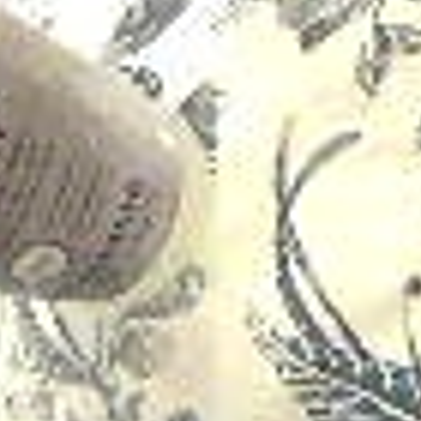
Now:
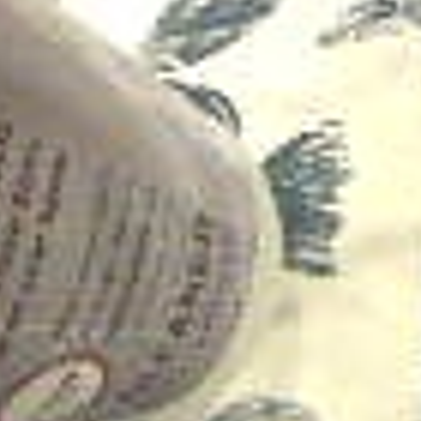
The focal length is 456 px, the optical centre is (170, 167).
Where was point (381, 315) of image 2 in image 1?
[245, 198]
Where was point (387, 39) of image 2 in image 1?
[253, 16]
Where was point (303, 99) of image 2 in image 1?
[201, 64]
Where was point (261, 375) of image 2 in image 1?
[175, 255]
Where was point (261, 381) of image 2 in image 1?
[175, 259]
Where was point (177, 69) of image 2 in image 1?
[127, 56]
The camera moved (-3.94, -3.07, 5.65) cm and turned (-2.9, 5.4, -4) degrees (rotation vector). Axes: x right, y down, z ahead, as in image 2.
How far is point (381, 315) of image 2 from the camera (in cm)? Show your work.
In image 1: (245, 198)
Lens distortion: too large to triangulate
Estimated depth ~ 9.8 cm
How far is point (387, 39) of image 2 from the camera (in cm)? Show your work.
In image 1: (253, 16)
Lens distortion: too large to triangulate
Estimated depth ~ 11.6 cm
